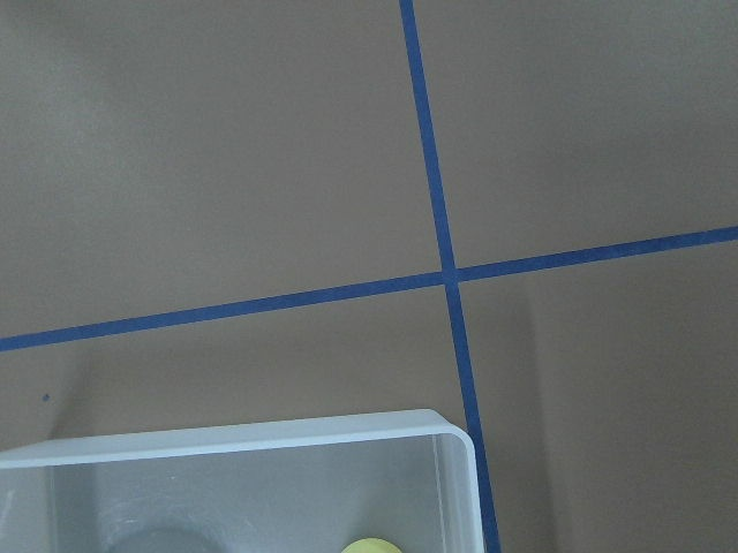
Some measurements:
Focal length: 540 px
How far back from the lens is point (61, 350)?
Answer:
about 0.411 m
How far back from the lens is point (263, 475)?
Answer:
about 0.395 m
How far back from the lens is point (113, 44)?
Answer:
about 0.423 m
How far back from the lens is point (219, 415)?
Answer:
about 0.400 m
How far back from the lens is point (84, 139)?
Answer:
about 0.420 m
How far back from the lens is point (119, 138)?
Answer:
about 0.418 m
